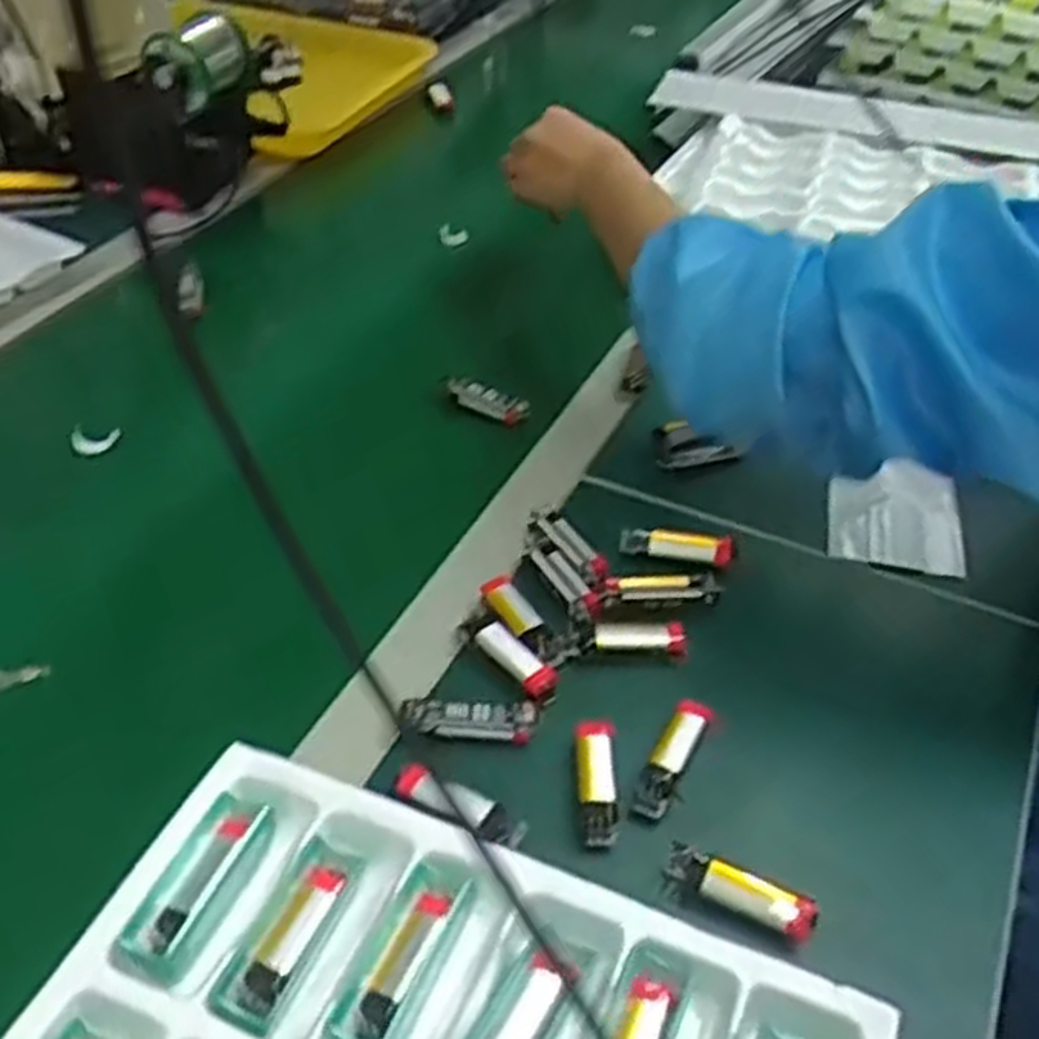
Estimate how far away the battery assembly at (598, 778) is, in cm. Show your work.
Endpoints: (593, 721), (600, 850)
Actual span ≈ 6.4 cm
Span in pixels = √((600 − 593)² + (850 − 721)²) = 129 px
Focal length ≈ 1070 px
Depth = focal length × actual span / span in pixels = 1070 × 6.4 / 129 = 53.1 cm
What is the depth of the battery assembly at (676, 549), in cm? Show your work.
Endpoints: (619, 542), (735, 553)
Actual span ≈ 7.0 cm
Span in pixels = √((735 − 619)² + (553 − 542)²) = 117 px
Depth = focal length × actual span / span in pixels = 1070 × 7.0 / 117 = 64.0 cm
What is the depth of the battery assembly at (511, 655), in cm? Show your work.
Endpoints: (469, 621), (548, 699)
Actual span ≈ 6.1 cm
Span in pixels = √((548 − 469)² + (699 − 621)²) = 111 px
Depth = focal length × actual span / span in pixels = 1070 × 6.1 / 111 = 58.8 cm
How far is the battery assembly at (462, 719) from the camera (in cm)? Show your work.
Endpoints: (403, 714), (539, 717)
Actual span ≈ 7.0 cm
Span in pixels = √((539 − 403)² + (717 − 714)²) = 136 px
Depth = focal length × actual span / span in pixels = 1070 × 7.0 / 136 = 55.1 cm
